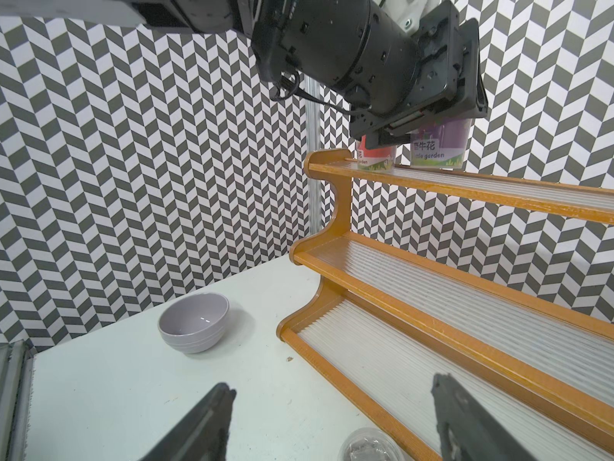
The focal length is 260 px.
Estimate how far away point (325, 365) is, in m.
0.406
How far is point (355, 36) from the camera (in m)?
0.168
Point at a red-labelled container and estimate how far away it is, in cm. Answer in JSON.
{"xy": [375, 158], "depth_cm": 32.2}
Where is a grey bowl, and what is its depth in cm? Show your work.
Position in the image: (193, 320)
Endpoints: (158, 328), (228, 319)
Span in pixels = √((228 − 158)² + (328 − 319)²) = 71 px
Actual span ≈ 12.5 cm
Depth = focal length × actual span / span in pixels = 260 × 12.5 / 71 = 45.8 cm
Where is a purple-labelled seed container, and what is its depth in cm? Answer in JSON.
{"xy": [439, 146], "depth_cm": 24.4}
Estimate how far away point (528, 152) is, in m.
0.431
